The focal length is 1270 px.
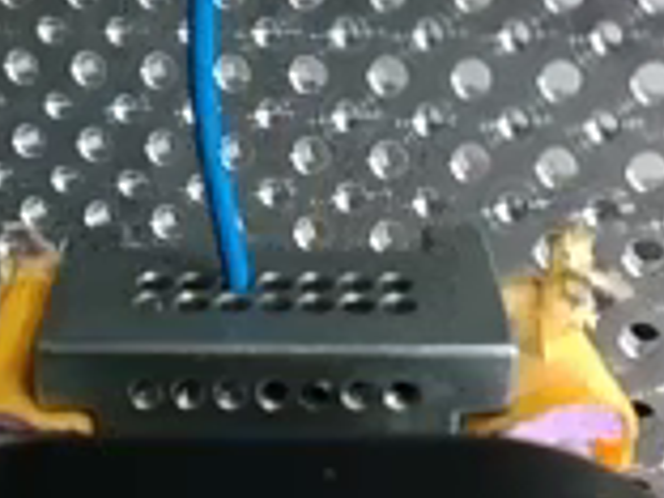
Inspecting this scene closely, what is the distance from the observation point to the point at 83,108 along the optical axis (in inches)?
13.02

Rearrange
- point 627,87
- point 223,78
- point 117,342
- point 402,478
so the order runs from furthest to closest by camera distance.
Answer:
point 223,78 → point 627,87 → point 117,342 → point 402,478

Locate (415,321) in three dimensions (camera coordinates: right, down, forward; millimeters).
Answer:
(7, 6, 114)

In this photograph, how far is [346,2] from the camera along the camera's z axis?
0.300 meters

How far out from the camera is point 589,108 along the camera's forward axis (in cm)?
29.0

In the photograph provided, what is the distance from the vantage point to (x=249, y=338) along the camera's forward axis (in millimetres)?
112

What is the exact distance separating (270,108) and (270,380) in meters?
0.208

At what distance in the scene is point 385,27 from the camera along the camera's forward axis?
0.299 meters

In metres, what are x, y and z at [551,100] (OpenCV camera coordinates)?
(0.050, -0.034, 0.292)

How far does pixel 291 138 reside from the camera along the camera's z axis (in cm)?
31.5

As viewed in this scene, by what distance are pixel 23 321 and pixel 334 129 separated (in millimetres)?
193

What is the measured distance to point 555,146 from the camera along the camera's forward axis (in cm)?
29.5

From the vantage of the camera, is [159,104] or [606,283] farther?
[159,104]

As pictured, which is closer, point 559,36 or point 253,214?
point 559,36

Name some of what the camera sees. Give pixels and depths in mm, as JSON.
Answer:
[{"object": "grey connector", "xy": [223, 368], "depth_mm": 112}]

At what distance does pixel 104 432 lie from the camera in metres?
0.117

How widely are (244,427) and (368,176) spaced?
0.199m
